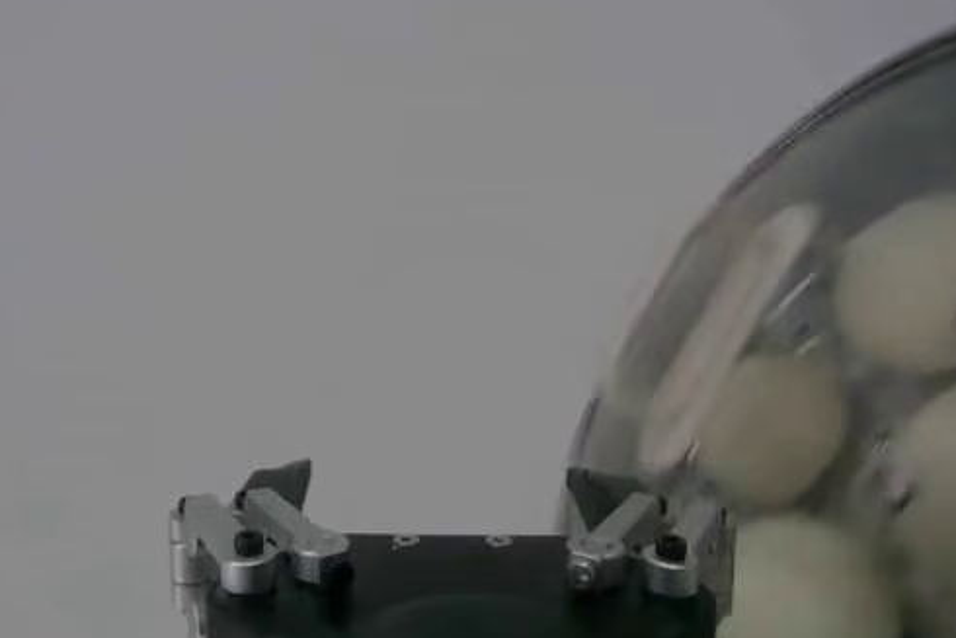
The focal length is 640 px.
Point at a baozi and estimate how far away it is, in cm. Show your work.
Location: (779, 430)
Edge pixels: (743, 506), (804, 358)
Span in the image = √((804 − 743)² + (506 − 358)²) = 160 px
True span ≈ 7.7 cm
Distance = focal length × true span ÷ span in the image = 640 × 7.7 ÷ 160 = 30.8 cm
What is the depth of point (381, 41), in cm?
52.3
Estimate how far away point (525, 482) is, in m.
0.547
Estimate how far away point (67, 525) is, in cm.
51.1
